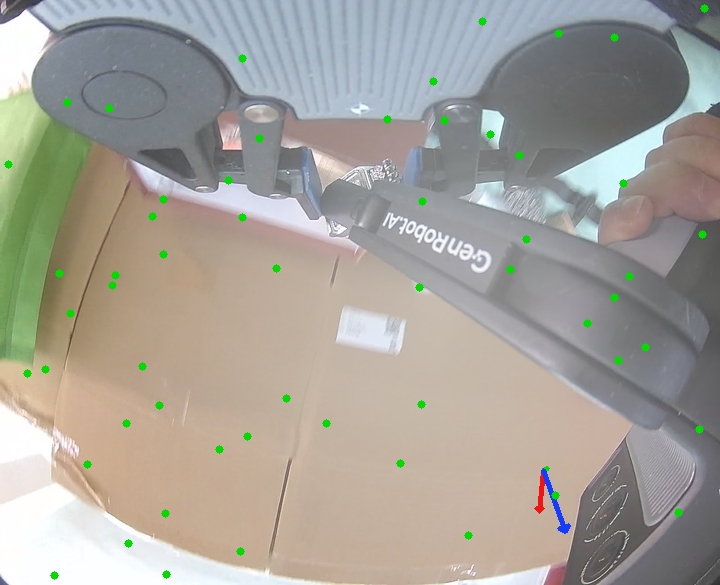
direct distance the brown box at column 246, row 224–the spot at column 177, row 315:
14 centimeters
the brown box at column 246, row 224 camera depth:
37 centimeters
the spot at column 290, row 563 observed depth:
29 centimeters
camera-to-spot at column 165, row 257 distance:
37 centimeters
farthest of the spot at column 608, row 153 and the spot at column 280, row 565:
the spot at column 280, row 565
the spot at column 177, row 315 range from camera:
35 centimeters
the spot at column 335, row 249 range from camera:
38 centimeters
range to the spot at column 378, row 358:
39 centimeters
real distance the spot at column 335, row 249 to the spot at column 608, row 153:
31 centimeters
